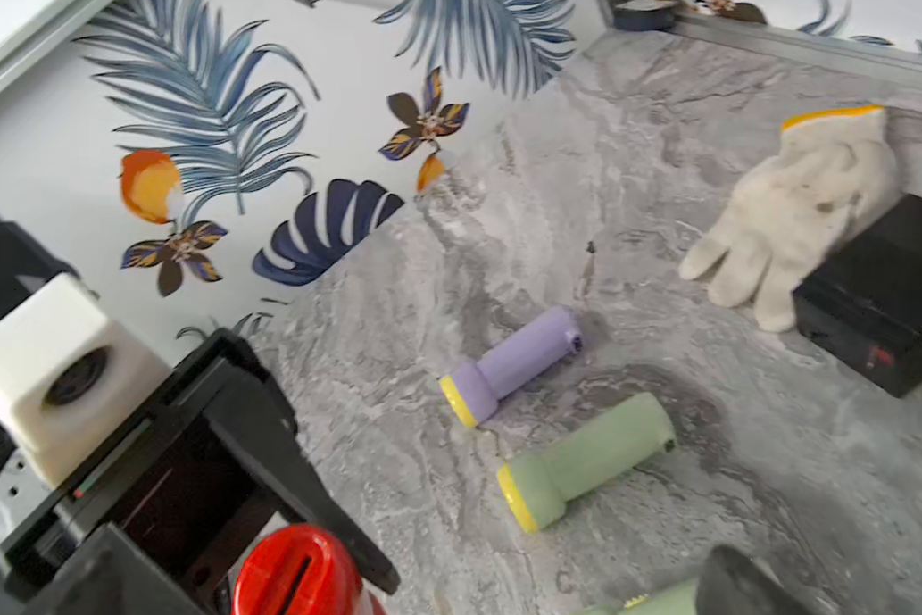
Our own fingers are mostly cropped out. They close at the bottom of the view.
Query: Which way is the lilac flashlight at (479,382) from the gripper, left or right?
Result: Right
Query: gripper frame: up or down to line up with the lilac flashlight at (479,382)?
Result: Down
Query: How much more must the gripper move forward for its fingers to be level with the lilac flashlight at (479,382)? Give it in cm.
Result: 32.8 cm
